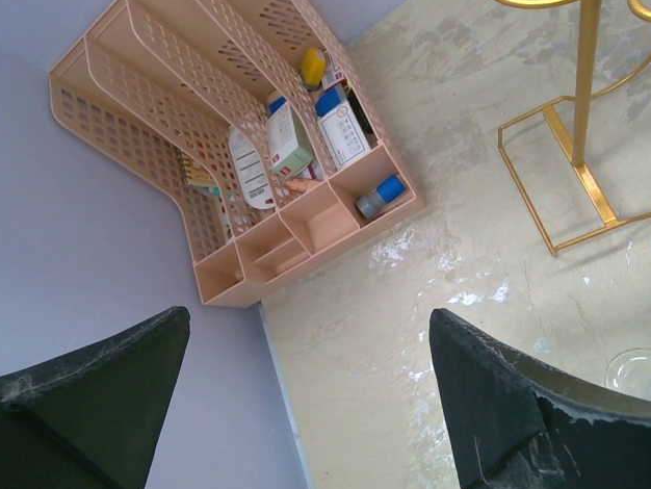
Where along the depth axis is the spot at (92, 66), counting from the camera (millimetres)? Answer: Approximately 489 mm.
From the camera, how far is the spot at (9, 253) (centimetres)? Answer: Maybe 40.1 cm.
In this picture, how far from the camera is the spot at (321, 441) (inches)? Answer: 21.3 in, roughly.
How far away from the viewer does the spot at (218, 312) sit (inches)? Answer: 23.7 in from the camera.
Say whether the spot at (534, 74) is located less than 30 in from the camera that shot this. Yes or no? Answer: Yes
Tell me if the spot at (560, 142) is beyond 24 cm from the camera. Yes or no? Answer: Yes
